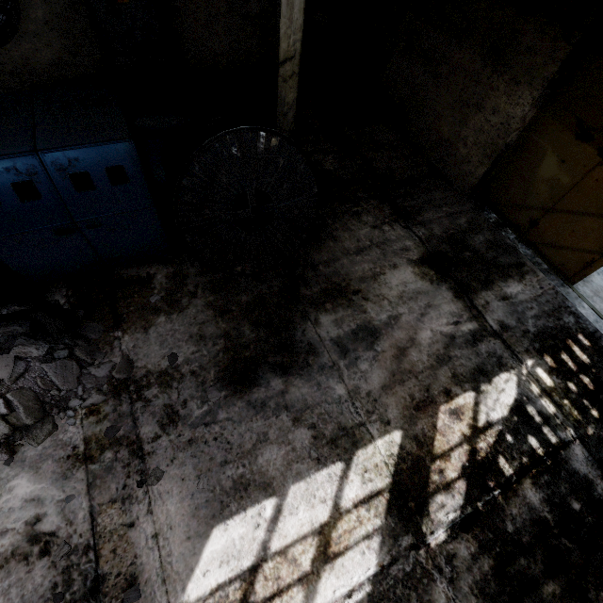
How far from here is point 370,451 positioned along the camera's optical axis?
3941 mm

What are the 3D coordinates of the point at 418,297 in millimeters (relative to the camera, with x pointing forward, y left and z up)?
(5312, -2067, 75)

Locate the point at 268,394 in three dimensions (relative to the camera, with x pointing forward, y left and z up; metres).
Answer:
(4.18, 0.45, -1.29)

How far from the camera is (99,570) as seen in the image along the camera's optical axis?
3094 mm

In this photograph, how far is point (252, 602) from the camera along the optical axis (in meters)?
3.09

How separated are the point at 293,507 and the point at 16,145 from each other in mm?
5346

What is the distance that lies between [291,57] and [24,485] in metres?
7.95

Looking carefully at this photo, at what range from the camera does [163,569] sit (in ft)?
10.3

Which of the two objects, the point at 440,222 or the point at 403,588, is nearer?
the point at 403,588

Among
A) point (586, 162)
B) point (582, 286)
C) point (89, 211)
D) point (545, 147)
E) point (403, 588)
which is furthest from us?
point (582, 286)

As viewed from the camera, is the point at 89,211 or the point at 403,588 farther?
the point at 89,211

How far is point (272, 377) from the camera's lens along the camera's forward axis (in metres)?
4.31

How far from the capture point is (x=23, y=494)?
3.35m

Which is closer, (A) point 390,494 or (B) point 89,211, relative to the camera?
(A) point 390,494

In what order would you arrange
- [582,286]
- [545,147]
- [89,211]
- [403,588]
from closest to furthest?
[403,588] → [89,211] → [545,147] → [582,286]

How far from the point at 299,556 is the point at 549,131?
7638 millimetres

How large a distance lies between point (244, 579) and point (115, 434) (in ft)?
7.22

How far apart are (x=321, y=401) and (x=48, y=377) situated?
3.53 m

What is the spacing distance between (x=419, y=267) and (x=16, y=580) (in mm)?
6671

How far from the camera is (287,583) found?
3.19 metres

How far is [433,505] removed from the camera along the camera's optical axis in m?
3.71

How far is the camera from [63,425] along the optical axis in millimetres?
3729

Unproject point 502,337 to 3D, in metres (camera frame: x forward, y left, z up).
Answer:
(5.06, -3.38, -0.61)
